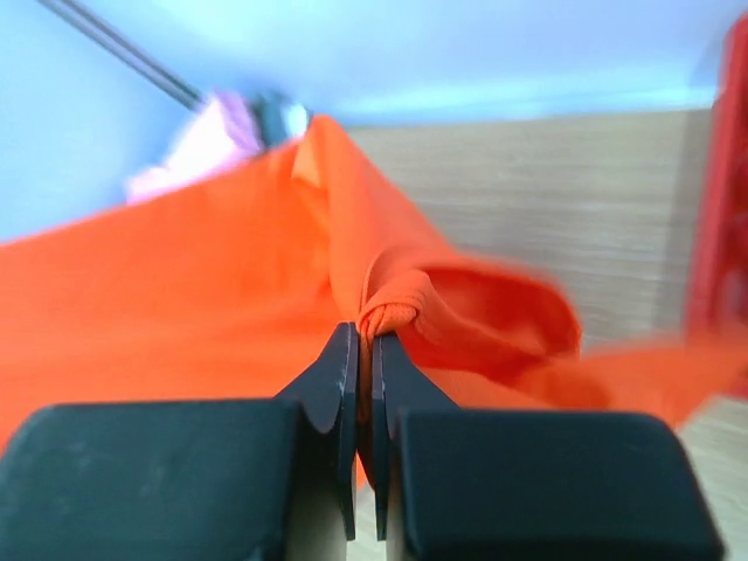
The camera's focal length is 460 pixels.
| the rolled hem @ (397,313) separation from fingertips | 2.6 centimeters |
